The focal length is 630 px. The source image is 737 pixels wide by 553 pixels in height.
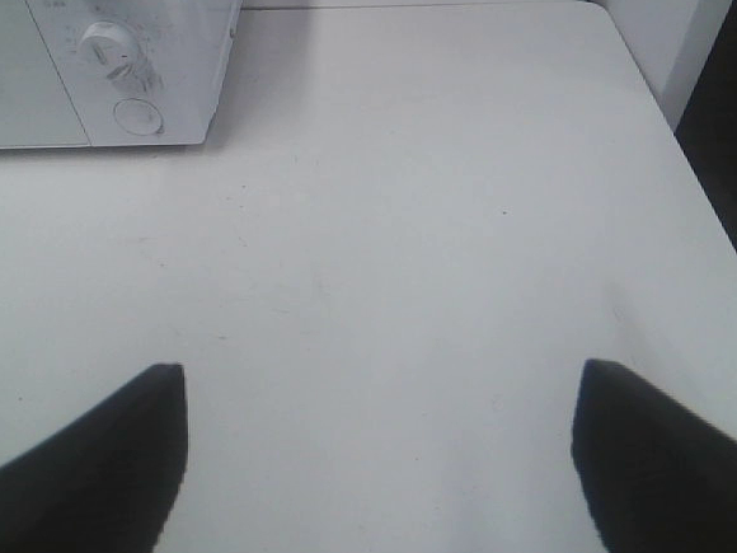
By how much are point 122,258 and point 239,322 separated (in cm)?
10.9

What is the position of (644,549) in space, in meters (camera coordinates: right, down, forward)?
(0.041, 0.040, 0.097)

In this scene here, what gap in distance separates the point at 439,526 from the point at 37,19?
413 millimetres

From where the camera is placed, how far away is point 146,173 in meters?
0.524

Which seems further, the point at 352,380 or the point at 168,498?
the point at 352,380

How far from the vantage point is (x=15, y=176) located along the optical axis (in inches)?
20.72

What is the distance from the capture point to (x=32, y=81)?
47.3cm

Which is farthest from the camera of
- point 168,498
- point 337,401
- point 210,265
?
point 210,265

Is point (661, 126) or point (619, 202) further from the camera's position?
point (661, 126)

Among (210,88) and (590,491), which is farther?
(210,88)

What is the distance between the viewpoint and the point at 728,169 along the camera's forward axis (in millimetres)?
1527

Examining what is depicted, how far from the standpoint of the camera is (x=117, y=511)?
0.304ft

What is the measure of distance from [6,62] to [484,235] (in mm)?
369

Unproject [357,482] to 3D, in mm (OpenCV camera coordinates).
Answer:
(-6, 113, 359)

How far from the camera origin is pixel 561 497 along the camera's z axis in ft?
1.148

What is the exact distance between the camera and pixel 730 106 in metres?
1.671

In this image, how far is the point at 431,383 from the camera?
0.395m

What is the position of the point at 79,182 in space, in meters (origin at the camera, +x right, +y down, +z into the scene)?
(-0.234, -0.077, 0.520)

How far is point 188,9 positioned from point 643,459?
471mm

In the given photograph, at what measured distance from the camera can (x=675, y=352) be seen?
15.96 inches

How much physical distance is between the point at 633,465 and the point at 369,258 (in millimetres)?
366

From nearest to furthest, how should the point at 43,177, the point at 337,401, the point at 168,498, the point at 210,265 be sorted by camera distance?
the point at 168,498 → the point at 337,401 → the point at 210,265 → the point at 43,177

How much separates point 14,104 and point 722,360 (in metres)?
0.533
